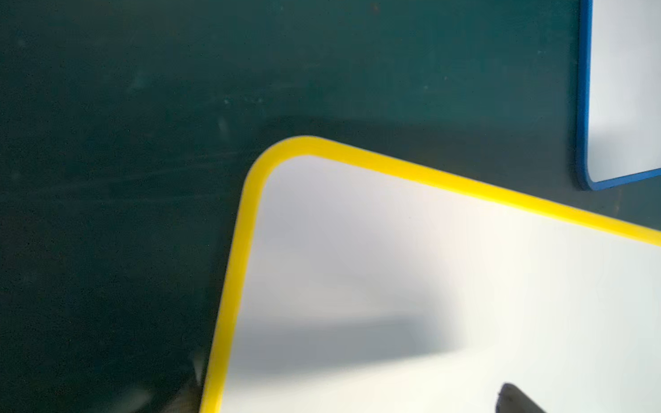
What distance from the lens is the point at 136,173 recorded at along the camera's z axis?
3.45 inches

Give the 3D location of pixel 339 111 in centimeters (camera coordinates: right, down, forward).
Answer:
(0.4, -3.2, 11.1)

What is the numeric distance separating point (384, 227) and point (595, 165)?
0.177 metres

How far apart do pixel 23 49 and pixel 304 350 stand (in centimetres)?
11.3

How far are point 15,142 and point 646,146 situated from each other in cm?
37.1

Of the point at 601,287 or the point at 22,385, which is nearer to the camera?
the point at 22,385

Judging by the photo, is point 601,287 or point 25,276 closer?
point 25,276

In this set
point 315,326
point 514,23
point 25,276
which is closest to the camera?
point 25,276

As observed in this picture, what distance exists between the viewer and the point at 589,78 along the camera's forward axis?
183mm

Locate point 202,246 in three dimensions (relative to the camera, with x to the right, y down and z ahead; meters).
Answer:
(-0.040, 0.012, 0.096)

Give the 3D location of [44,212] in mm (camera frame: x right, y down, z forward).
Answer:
(-73, 2, 81)

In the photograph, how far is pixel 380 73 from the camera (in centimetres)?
11.7

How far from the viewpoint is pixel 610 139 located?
0.663 ft

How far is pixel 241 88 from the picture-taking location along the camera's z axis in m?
0.097

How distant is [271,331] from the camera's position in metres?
0.108

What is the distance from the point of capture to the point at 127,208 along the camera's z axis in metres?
0.088

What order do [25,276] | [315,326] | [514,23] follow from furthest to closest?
[514,23] → [315,326] → [25,276]

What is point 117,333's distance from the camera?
89mm

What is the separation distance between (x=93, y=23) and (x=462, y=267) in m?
0.149

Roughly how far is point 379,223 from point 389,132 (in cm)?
3.5

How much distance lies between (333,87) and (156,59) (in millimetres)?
54

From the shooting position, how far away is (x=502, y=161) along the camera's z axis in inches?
5.89
